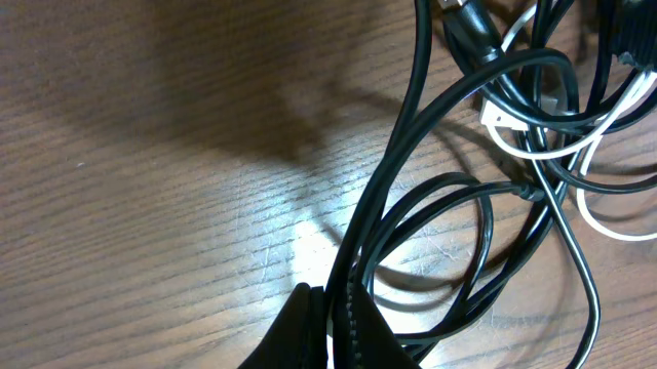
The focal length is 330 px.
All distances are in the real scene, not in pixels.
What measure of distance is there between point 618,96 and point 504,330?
12.8cm

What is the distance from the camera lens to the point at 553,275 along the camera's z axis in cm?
17.5

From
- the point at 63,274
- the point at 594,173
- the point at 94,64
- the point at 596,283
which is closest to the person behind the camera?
the point at 94,64

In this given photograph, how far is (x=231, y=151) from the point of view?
5.18 inches

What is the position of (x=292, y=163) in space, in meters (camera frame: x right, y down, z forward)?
(-0.016, -0.009, 0.137)

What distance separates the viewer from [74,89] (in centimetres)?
11.7

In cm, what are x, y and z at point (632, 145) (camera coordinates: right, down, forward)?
(14.3, -1.9, 15.7)

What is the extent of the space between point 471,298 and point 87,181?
178 mm

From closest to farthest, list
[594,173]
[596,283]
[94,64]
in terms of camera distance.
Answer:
1. [94,64]
2. [594,173]
3. [596,283]

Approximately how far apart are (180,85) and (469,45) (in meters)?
0.105

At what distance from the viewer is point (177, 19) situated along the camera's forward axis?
0.115 m

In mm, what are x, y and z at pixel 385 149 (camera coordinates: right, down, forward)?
(23, -15, 140)

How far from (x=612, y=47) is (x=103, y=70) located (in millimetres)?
183

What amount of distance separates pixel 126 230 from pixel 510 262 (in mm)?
177

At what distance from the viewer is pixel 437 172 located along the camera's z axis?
147mm

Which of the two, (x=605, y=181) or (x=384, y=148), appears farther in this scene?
(x=605, y=181)

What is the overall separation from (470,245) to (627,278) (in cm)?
10.1

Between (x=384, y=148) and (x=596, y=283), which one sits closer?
(x=384, y=148)

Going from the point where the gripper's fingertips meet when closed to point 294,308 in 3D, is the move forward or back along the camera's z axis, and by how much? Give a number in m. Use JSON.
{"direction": "back", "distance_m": 0.019}

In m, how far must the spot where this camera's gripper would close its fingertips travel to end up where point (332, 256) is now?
0.057

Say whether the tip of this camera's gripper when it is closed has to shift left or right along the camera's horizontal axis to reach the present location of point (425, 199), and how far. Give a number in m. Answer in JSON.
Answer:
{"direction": "right", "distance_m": 0.043}

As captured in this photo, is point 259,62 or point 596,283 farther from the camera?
point 596,283

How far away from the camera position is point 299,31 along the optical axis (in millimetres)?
122

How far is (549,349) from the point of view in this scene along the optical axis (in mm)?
191

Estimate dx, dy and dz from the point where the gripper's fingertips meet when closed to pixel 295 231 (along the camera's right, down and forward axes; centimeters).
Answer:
(-1.5, -1.3, 5.1)

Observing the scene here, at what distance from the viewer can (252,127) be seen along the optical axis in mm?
130

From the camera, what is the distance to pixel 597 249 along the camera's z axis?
6.82 inches
